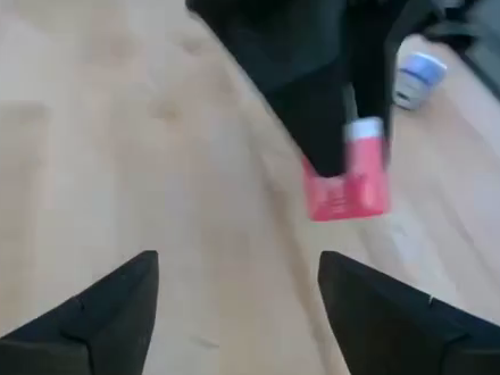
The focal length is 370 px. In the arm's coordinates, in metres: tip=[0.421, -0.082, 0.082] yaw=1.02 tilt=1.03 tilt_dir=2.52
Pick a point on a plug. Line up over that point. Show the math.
Plug: pixel (349, 188)
Spot straight below the gripper: (205, 349)
Error right in the picture ≈ 0.041 m
Error up in the picture ≈ 0.030 m
Picture right, in the arm's axes = (cos(yaw), sin(yaw)) = (cos(1.02), sin(1.02)) = (0.523, 0.852)
Picture up, in the arm's axes = (-sin(yaw), cos(yaw)) = (-0.852, 0.523)
Move = error right * picture right + error up * picture up = 0.041 * (0.523, 0.852) + 0.030 * (-0.852, 0.523) = (-0.004, 0.051) m
Goal = tip + move = (0.421, -0.082) + (-0.004, 0.051) = (0.417, -0.031) m
Distance to move = sqrt((-0.004)^2 + 0.051^2) = 0.051 m
Lined up before the move (within 0.02 m)? 0.051 >= 0.02, so no
